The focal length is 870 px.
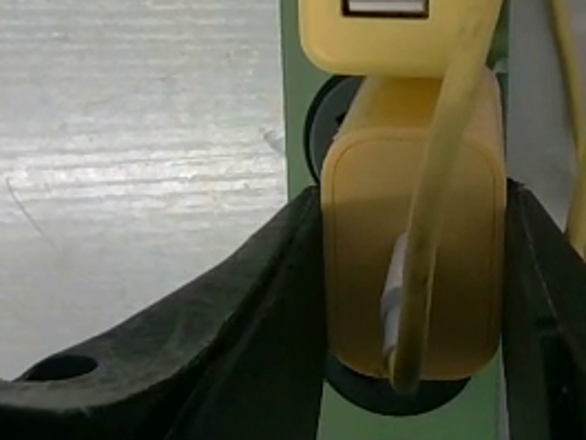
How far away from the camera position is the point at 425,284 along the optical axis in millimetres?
100

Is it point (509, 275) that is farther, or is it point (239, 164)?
point (239, 164)

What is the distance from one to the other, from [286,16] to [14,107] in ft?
0.278

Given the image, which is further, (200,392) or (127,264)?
(127,264)

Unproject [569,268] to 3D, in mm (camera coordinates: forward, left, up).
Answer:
(106, -34, -6)

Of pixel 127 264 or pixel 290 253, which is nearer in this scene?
pixel 290 253

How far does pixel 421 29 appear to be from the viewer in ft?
0.382

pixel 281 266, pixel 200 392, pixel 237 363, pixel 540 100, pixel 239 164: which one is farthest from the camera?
pixel 239 164

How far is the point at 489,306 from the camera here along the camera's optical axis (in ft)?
0.302

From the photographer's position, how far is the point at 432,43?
11.7 cm

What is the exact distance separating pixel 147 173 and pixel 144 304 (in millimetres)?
36

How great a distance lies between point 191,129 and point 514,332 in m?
0.141

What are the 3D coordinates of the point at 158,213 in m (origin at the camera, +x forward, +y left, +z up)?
(0.225, 0.033, 0.002)

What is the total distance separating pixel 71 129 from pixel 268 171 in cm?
4.9

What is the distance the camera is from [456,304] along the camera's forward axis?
3.68 inches

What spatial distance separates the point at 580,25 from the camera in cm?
18.4

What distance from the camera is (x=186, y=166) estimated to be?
0.218m

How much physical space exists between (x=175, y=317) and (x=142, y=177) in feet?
0.436

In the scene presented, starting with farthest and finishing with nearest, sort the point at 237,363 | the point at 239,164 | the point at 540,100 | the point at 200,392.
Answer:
the point at 239,164
the point at 540,100
the point at 237,363
the point at 200,392

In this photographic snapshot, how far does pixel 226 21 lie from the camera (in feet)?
0.661

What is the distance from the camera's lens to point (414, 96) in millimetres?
132

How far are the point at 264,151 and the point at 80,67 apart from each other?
0.156ft

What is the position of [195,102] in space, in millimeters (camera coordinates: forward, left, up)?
(211, 23, 28)
